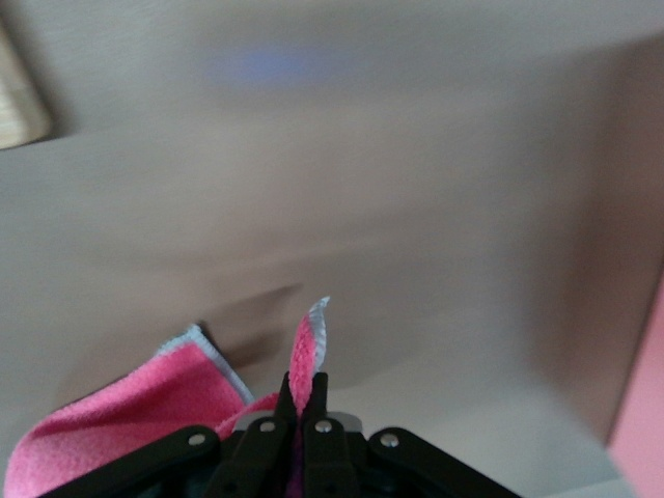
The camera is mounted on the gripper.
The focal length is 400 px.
> Could you check if the spot at 256,370 is closer to the camera than 40cm?
yes
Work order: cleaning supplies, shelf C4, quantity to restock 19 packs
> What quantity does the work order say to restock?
19 packs
> What's the depth of the spot at 94,60 in this frame?
Maybe 13.5cm.
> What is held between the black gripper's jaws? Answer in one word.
Cloth
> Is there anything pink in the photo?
Yes, there is
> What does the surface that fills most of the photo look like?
A smooth, shiny grey surface
> Which of the spot at 413,100 and the spot at 294,249 is at the front, depth-wise?
Should be the spot at 413,100.
> how much behind the spot at 620,30 is the cloth @ 126,420
It's 4.2cm deeper.
